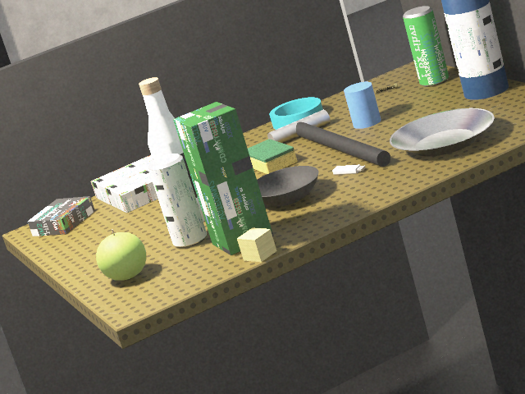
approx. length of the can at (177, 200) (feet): 0.5
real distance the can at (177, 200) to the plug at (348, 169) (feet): 1.0
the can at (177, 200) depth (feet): 6.9
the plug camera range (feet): 7.3
